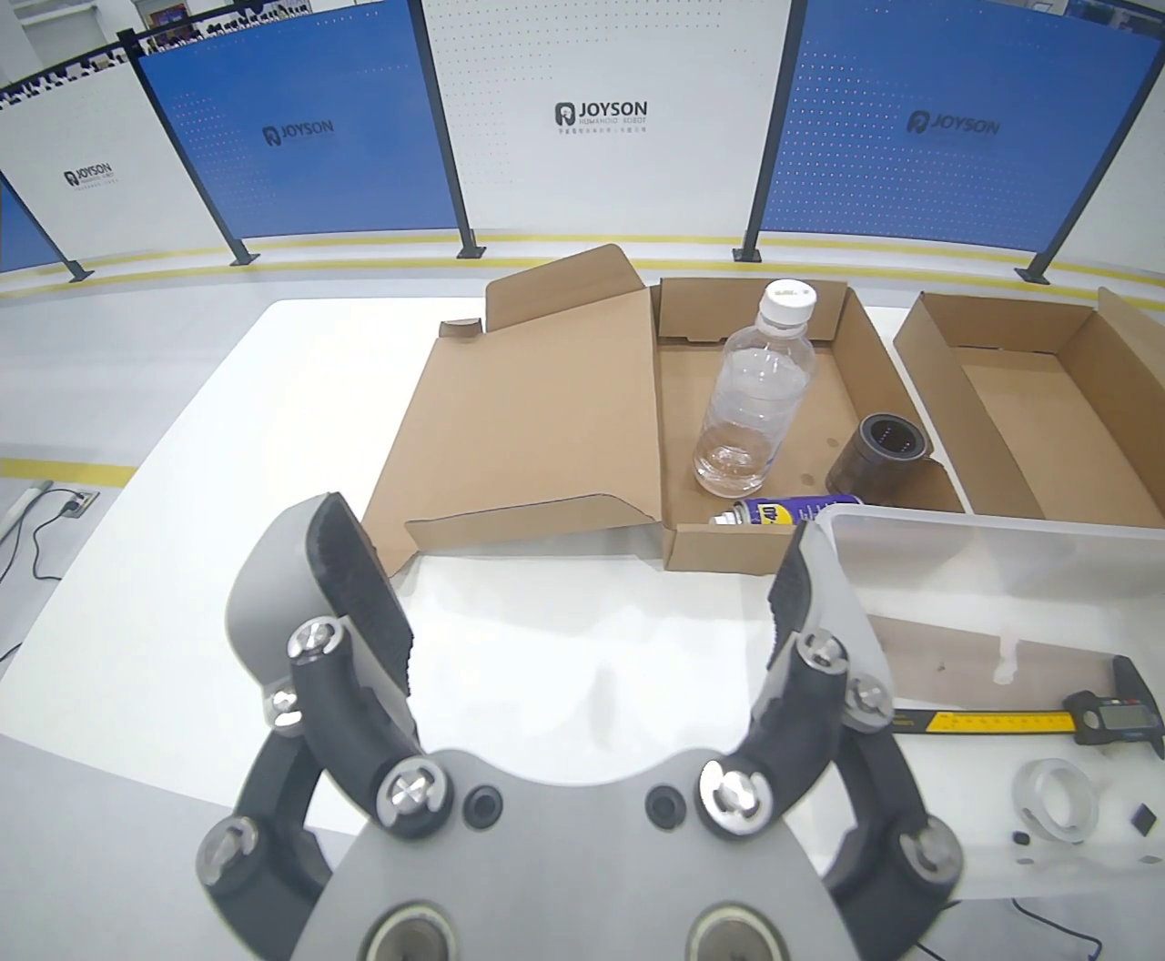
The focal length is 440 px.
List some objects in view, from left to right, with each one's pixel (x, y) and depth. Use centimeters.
1. open cardboard box: [579, 404]; 40.5 cm
2. clear plastic bottle: [768, 366]; 28.0 cm
3. blue spray can: [791, 510]; 32.9 cm
4. black cylinder: [885, 448]; 35.3 cm

